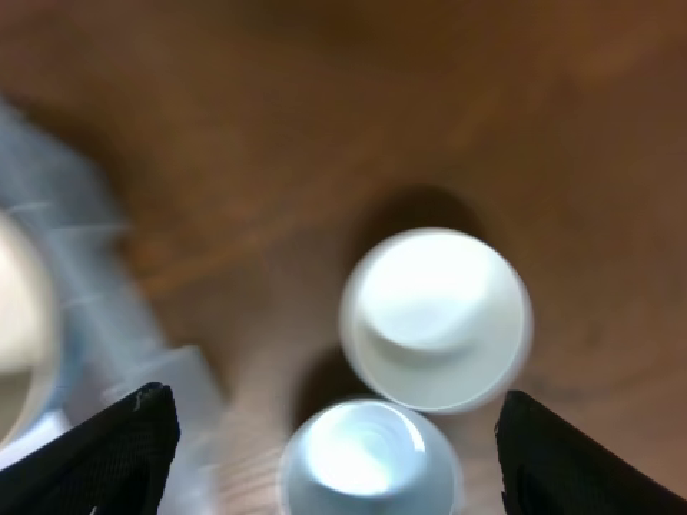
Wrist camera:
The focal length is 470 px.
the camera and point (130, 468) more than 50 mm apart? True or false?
True
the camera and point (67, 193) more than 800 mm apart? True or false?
False
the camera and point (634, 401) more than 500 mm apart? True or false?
False
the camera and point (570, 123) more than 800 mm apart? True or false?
False
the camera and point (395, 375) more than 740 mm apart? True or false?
False
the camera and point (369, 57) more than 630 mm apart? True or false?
False
